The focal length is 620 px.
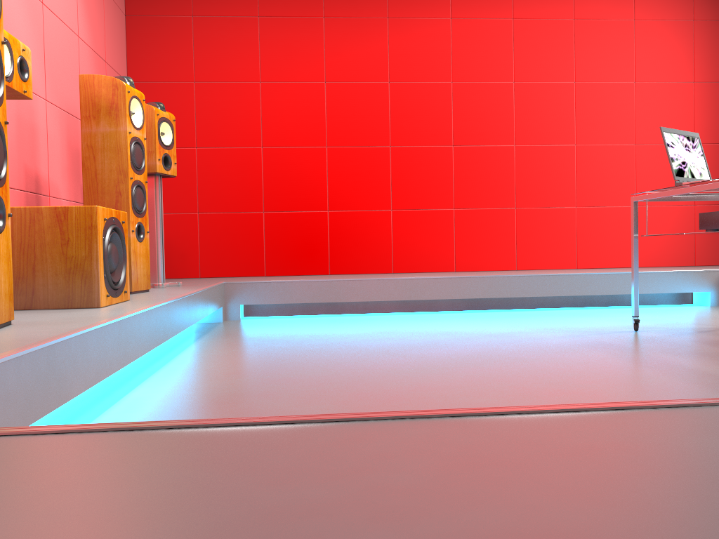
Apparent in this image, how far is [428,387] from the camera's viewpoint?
1.95 meters

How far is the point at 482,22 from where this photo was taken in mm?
4921

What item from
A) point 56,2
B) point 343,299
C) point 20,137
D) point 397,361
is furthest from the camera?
point 343,299

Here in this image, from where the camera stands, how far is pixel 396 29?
4867 mm

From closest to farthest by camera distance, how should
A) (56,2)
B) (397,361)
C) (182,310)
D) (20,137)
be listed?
(397,361) < (182,310) < (20,137) < (56,2)

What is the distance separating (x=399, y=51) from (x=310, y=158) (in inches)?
42.8

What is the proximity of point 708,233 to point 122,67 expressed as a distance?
4014mm

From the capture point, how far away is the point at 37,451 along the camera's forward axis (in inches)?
22.8

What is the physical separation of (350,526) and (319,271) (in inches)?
176

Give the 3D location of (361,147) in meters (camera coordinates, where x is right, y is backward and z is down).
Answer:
(0.02, -4.87, -0.96)

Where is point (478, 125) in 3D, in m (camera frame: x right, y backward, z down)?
(0.94, -4.94, -1.14)

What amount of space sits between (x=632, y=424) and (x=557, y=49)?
492 centimetres

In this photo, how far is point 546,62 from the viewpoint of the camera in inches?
196

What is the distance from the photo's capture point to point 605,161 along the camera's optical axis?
503 centimetres

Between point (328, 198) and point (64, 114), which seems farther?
point (328, 198)

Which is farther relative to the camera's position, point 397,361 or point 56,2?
point 56,2

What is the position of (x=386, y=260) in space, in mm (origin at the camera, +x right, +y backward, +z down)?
(213, -4913, -69)

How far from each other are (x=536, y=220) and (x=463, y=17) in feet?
5.57

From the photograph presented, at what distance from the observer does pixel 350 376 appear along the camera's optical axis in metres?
2.15

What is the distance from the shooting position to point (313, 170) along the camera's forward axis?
15.9 feet

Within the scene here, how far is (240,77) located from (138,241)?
2.22 metres

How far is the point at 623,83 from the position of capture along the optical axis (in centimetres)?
502

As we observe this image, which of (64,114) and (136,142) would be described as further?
(64,114)
